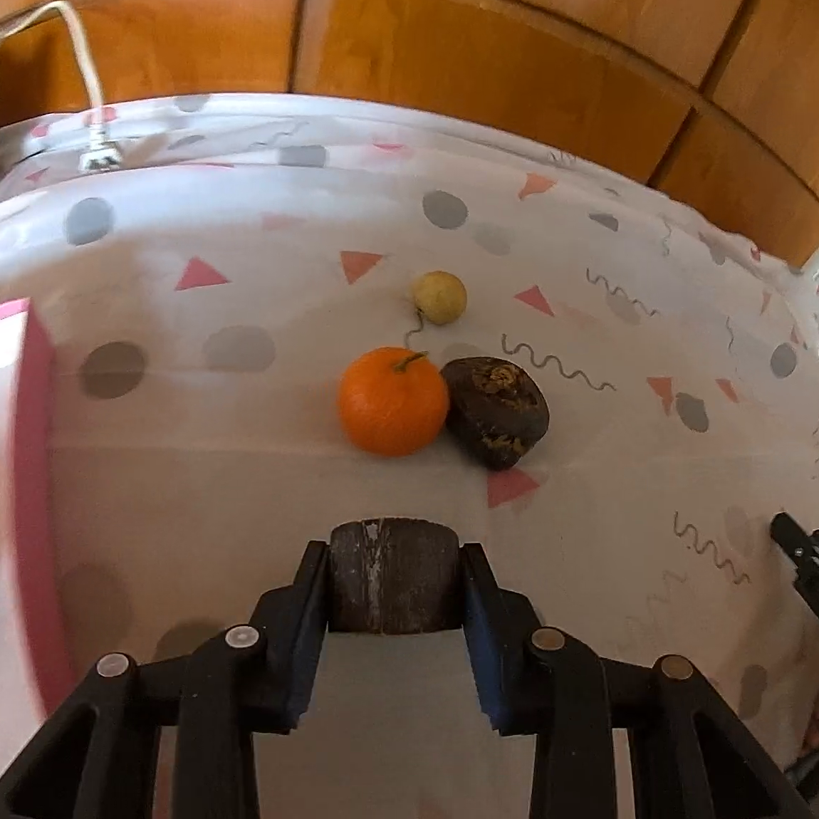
the dark wrinkled fruit located at (494, 410) real width	0.047 meters
camera range to the small yellow fruit located at (439, 296)	0.196 meters
object width the small yellow fruit located at (439, 296)	0.027 meters
the dark brown round fruit located at (394, 577) span across	0.031 meters
the pink-rimmed box depth estimate	0.111 meters
